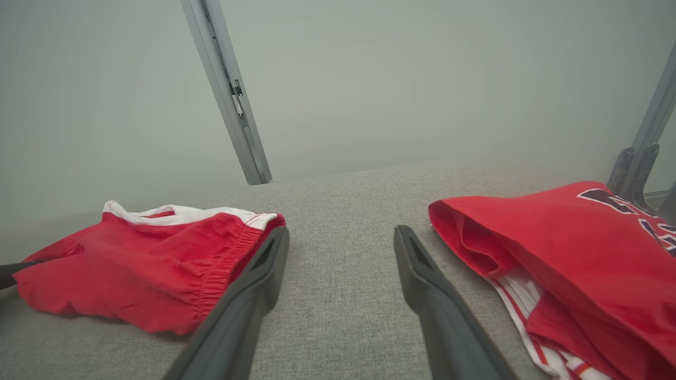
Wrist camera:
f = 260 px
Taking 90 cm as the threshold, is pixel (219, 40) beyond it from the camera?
No
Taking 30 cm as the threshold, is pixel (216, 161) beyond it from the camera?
Yes
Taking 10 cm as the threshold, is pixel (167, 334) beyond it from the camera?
Yes
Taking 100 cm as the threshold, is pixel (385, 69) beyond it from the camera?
No
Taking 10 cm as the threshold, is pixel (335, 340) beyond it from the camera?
Yes
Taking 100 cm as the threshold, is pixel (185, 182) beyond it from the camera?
No
